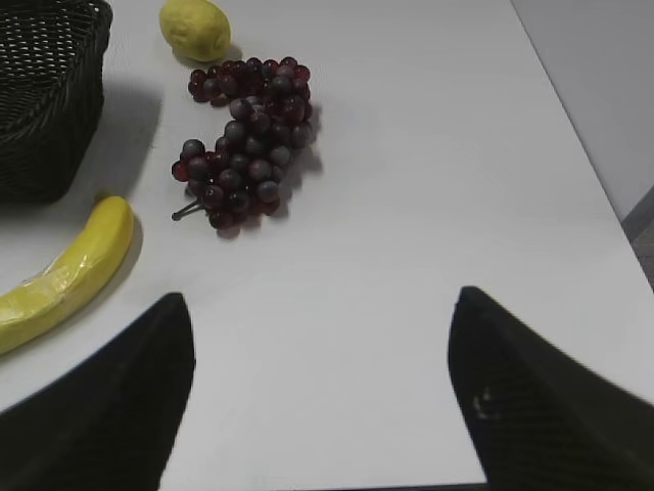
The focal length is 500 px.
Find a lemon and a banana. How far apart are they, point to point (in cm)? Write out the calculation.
Lemon: at (195, 29), depth ≈ 47.1 cm
Banana: at (66, 277), depth ≈ 33.9 cm
Difference across the image ≈ 22.5 cm
Depth difference = 47.1 - 33.9 = 13.2 cm
Distance = √(difference across the image² + depth difference²) = √(22.5² + 13.2²) = 26.1 cm
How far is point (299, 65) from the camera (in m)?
0.437
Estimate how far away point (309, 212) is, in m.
0.407
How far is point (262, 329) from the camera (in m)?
0.348
